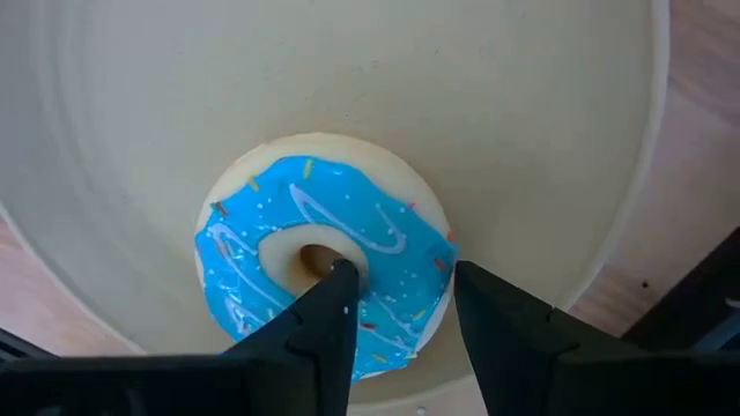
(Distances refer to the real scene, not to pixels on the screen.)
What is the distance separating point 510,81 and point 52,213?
0.180 meters

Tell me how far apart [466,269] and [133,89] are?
4.77 inches

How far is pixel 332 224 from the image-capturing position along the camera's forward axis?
0.319 feet

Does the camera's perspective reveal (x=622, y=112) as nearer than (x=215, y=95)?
Yes

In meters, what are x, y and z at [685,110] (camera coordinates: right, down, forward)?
(0.089, -0.029, 0.106)

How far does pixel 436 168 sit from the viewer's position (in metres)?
0.117

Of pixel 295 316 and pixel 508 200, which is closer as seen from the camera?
pixel 295 316

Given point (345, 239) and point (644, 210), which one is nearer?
point (345, 239)

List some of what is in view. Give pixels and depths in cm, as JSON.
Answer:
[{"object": "round tan plate", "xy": [464, 94], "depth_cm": 10.8}, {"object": "blue-iced donut", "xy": [382, 236], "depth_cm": 9.8}]

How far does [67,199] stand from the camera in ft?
0.496

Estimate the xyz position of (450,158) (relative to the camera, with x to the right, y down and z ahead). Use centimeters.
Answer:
(2.4, -1.6, 11.6)

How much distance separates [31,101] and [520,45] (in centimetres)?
16.8

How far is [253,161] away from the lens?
0.326ft

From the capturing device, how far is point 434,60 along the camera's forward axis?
106 mm

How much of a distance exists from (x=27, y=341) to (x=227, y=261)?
165 mm

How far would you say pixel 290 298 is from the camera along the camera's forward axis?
0.352ft

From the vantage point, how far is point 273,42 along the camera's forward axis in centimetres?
11.1

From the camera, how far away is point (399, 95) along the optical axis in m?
0.111
